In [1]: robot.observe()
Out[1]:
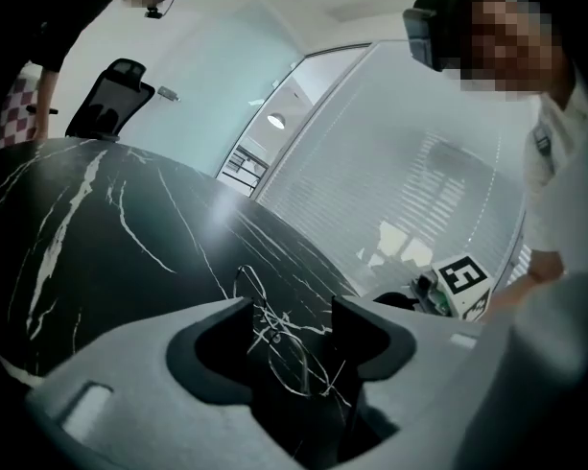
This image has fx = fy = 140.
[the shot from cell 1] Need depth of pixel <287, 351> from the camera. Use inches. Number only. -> 4.9
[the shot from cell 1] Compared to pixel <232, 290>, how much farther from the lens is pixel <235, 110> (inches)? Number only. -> 39.1
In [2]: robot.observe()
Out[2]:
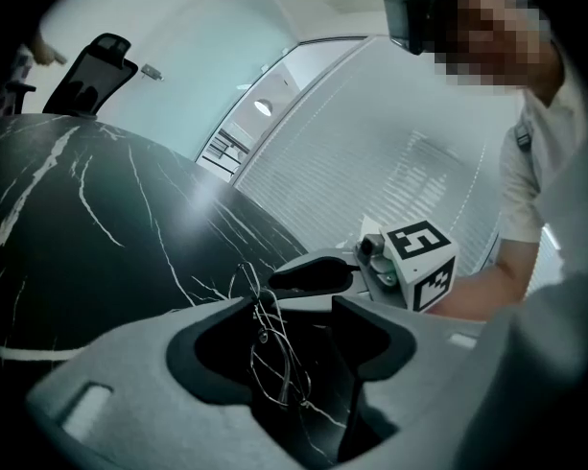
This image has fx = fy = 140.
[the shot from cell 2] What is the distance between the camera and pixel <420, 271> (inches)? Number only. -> 3.7
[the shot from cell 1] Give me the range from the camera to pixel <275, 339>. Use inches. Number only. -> 5.1
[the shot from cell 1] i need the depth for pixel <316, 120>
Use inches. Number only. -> 28.2
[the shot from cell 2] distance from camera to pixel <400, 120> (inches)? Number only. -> 16.7
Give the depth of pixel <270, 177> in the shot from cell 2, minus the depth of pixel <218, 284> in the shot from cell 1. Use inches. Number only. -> 20.8
